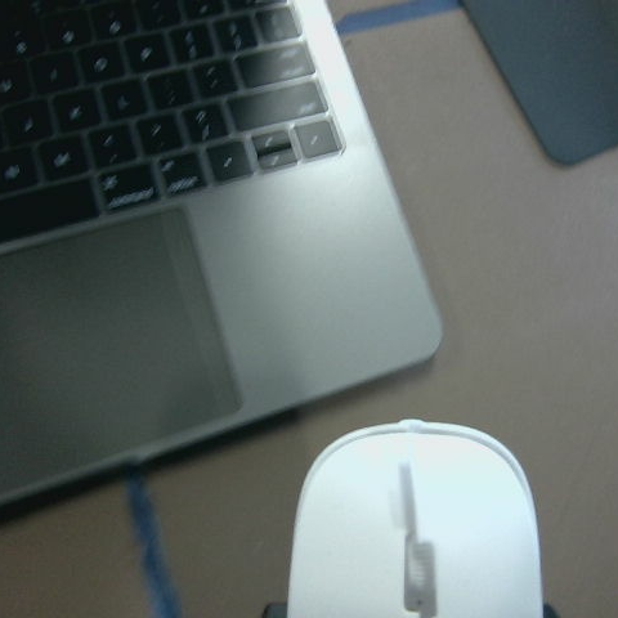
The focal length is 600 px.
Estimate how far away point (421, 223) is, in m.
0.265
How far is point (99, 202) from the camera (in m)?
0.242
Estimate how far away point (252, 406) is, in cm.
23.5
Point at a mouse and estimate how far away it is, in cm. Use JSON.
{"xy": [416, 524], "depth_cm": 13.9}
